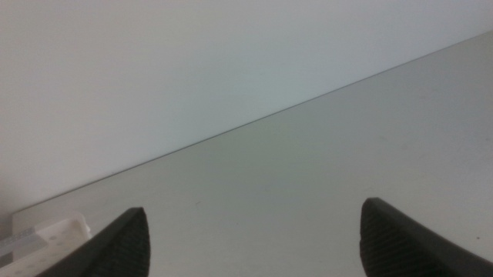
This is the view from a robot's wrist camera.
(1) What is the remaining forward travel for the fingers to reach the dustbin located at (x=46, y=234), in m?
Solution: 0.243 metres
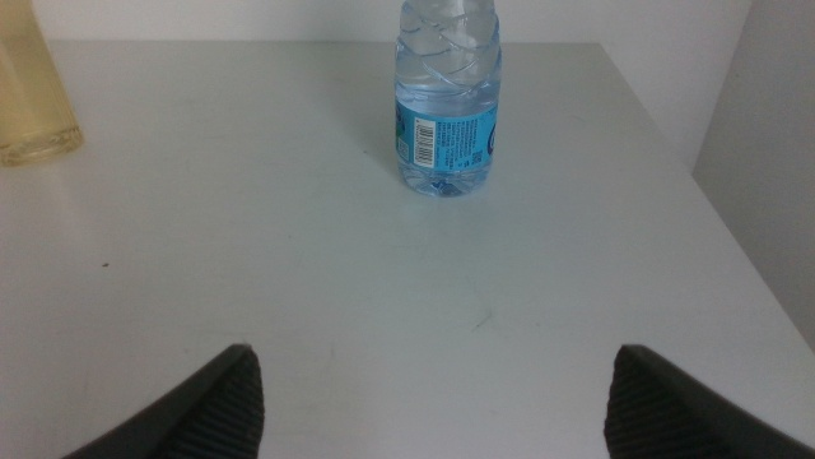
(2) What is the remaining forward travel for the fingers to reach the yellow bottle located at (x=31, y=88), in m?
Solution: 0.304 metres
